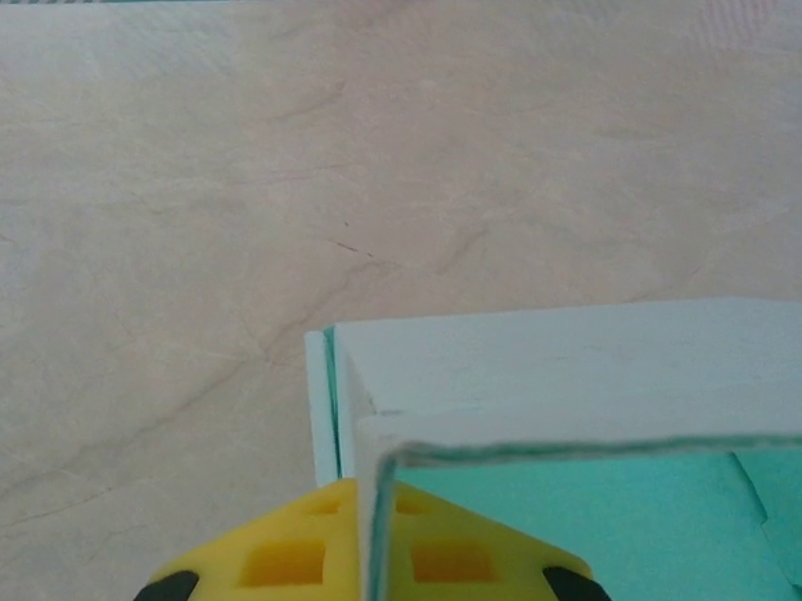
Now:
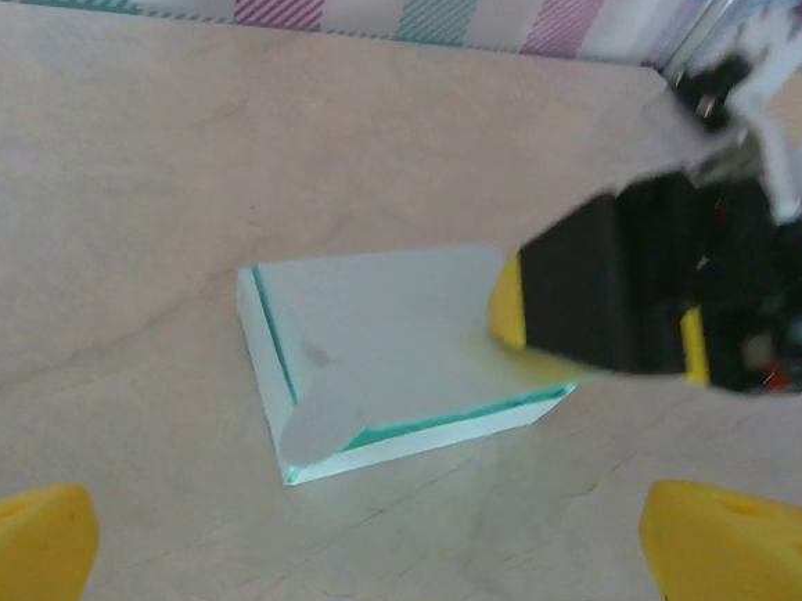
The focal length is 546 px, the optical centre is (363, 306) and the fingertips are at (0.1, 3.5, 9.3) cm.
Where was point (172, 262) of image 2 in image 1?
[229, 308]
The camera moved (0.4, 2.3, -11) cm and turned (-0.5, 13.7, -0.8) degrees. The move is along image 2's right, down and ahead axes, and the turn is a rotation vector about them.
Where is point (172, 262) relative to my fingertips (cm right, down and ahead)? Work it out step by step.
In image 1: (229, 308)
Lens distortion: small
With the camera's turn undone = (229, 308) rotated by (0.5, -13.7, 0.8) degrees = (79, 300)
Parallax in x = 79 − 172 = -93 px
Pixels from centre = 79 − 363 = -284 px
Depth = (focal length × move right − pixels from centre × move ahead) ÷ parallax = (546 × 0.4 − (-284) × (-11)) ÷ (-93) = (218.4 − 3124) ÷ (-93) = -2905.6 ÷ (-93) = 31.2 cm
Right of the camera = (x − centre x) × depth ÷ focal length = (172 − 363) × 31.2 ÷ 546 = -10.9 cm
Down from the camera = (y − centre y) × depth ÷ focal length = (262 − 306) × 31.2 ÷ 546 = -2.5 cm
From the fingertips = (right, down, depth) − fingertips = (-10.9, -2.5, 31.2) − (0.1, 3.5, 9.3) = (-11.0, -6.0, 21.9) cm
Would the fingertips close on that exact spot? no
